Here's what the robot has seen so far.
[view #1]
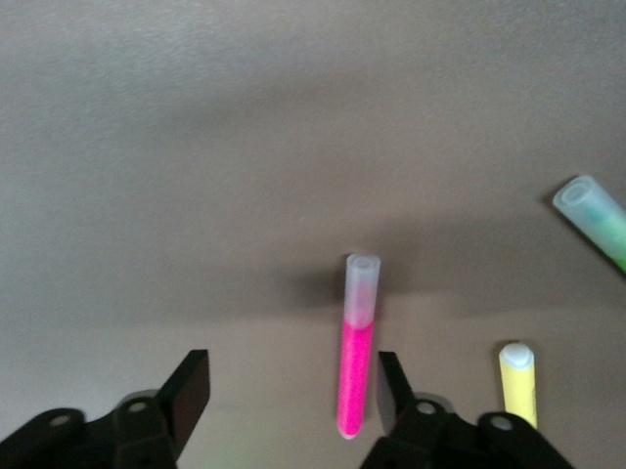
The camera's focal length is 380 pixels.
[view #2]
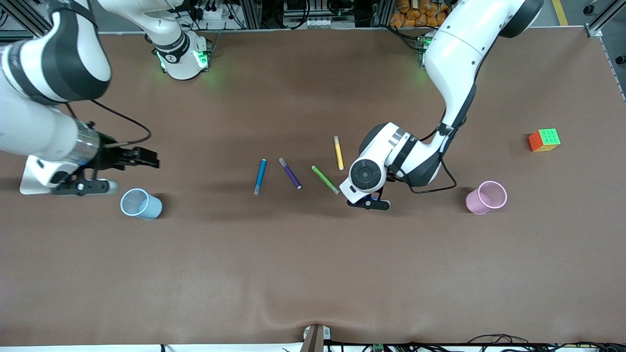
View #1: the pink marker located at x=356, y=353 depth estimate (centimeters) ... 20.6
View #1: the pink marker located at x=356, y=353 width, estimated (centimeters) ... 1.6
